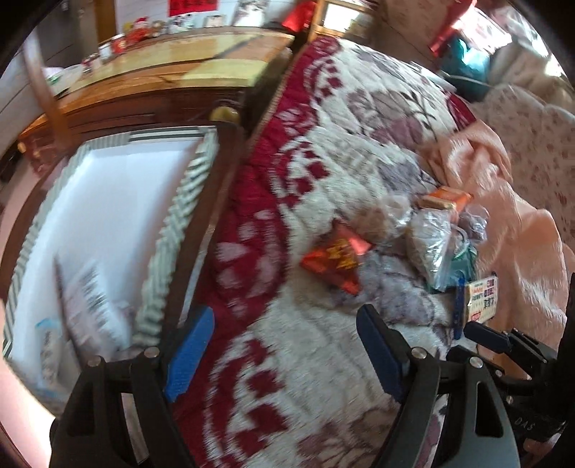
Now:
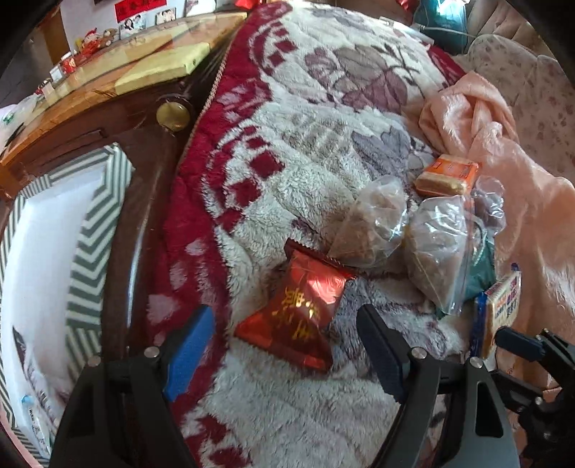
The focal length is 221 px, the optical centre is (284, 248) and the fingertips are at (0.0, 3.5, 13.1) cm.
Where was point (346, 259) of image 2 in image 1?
[368, 236]
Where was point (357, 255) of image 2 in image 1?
[376, 234]
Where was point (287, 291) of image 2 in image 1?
[337, 241]
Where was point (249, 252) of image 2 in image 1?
[305, 223]
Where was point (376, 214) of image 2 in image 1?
[389, 211]
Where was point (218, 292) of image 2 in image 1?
[280, 244]
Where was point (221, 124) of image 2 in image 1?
[281, 135]
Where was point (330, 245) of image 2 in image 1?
[357, 228]
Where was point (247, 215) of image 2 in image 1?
[303, 200]
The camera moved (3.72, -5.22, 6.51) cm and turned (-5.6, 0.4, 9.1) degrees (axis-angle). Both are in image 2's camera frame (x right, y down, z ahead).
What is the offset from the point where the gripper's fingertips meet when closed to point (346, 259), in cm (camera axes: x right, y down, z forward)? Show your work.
Same point in image 1: (368, 236)
Lens distortion: small
Corrected for the turn = (368, 236) rotated by (5.6, -0.4, -9.1) degrees = (363, 201)
Parallax in y = 201 - 259 = -58 px
Pixels from centre = 201 - 248 = -47 px
Depth = (focal length * move down - pixels from centre * move ahead) / parallax = (221 * (-5.22) - (-47) * 6.51) / (-58) = (-1153.62 - (-305.97)) / (-58) = -847.65 / (-58) = 14.6 cm
Right of the camera = (x - centre x) * depth / focal length = (346 - 284) * 14.6 / 221 = 4.1 cm
Down from the camera = (y - centre y) * depth / focal length = (259 - 248) * 14.6 / 221 = 0.7 cm
From the fingertips = (right, down, depth) - fingertips = (4.1, 0.7, 14.6) - (0.0, 3.5, 13.1) = (4.1, -2.8, 1.5) cm
Between the fingers? no
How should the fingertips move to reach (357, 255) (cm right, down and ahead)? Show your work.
Same point in image 1: (376, 234)
Lens distortion: small
Corrected for the turn = (376, 234) rotated by (5.6, -0.4, -9.1) degrees = (370, 198)
Parallax in y = 198 - 255 = -57 px
Pixels from centre = 198 - 248 = -50 px
Depth = (focal length * move down - pixels from centre * move ahead) / parallax = (221 * (-5.22) - (-50) * 6.51) / (-57) = (-1153.62 - (-325.5)) / (-57) = -828.12 / (-57) = 14.5 cm
Right of the camera ≈ 5.0 cm
Down from the camera ≈ 0.5 cm
From the fingertips = (right, down, depth) - fingertips = (5.0, 0.5, 14.5) - (0.0, 3.5, 13.1) = (5.0, -3.0, 1.4) cm
Between the fingers? no
